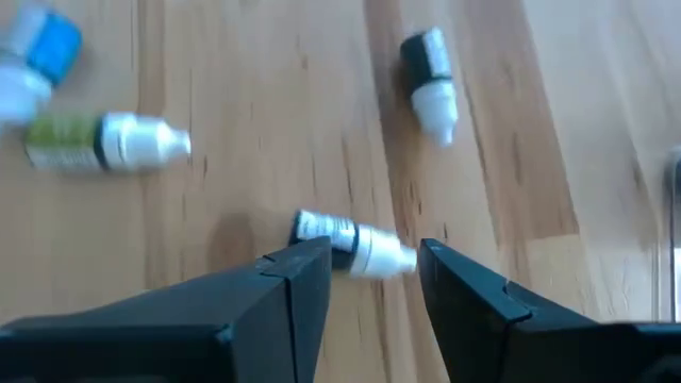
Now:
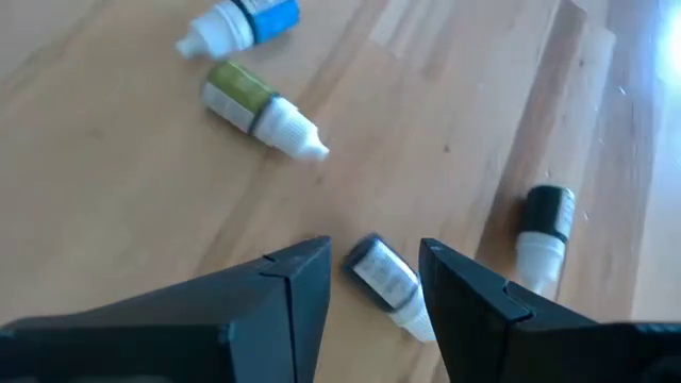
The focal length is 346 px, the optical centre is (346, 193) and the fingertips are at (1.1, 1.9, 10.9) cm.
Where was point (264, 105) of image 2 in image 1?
[98, 135]
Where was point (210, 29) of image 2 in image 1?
out of view
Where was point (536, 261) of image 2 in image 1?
[434, 112]
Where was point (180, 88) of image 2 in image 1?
[12, 165]
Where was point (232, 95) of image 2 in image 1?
[59, 144]
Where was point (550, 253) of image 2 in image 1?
[442, 99]
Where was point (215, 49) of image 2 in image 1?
[18, 114]
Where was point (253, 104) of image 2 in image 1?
[86, 139]
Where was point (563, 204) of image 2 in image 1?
[430, 46]
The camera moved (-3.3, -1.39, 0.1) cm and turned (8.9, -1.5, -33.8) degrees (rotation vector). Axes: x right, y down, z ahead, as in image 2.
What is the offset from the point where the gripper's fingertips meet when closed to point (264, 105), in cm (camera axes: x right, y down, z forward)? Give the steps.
In image 1: (98, 135)
Lens distortion: small
Corrected for the turn = (98, 135) rotated by (-8.9, 1.5, 33.8) degrees = (176, 69)
Disparity in x = 176 - 264 = -88 px
Pixels from centre = 176 - 346 = -170 px
Depth = (focal length × move right - pixels from centre × move ahead) / disparity = (346 × (-3.3) - (-170) × 0.1) / (-88) = (-1141.8 - (-17)) / (-88) = -1124.8 / (-88) = 12.8 cm
Right of the camera = (x - centre x) × depth / focal length = (264 - 346) × 12.8 / 346 = -3.0 cm
Down from the camera = (y - centre y) × depth / focal length = (105 - 193) × 12.8 / 346 = -3.3 cm
From the fingertips = (right, down, depth) - fingertips = (-3.0, -3.3, 12.8) - (1.1, 1.9, 10.9) = (-4.1, -5.2, 1.9) cm
Would the fingertips close on that exact spot? no
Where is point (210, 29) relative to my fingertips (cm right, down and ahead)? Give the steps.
In image 1: out of view, so can't triangulate
Estimated depth ≈ 12.4 cm
Right of the camera ≈ -5.0 cm
Down from the camera ≈ -6.0 cm
From the fingertips = (right, down, depth) - fingertips = (-5.0, -6.0, 12.4) - (1.1, 1.9, 10.9) = (-6.1, -7.9, 1.5) cm
Would the fingertips close on that exact spot? no
